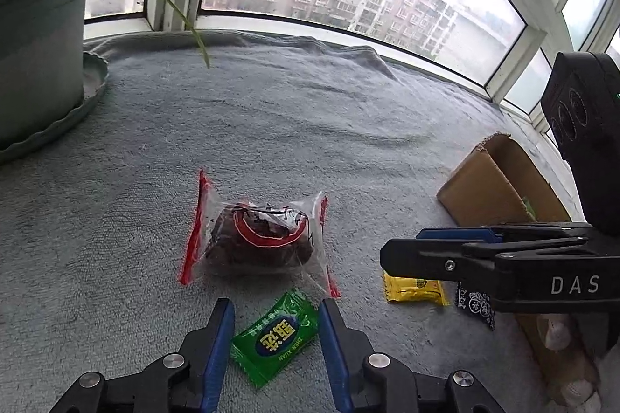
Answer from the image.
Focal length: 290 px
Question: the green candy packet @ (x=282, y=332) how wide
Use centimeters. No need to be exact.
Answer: 2

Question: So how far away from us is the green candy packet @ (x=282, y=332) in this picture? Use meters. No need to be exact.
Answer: 0.12

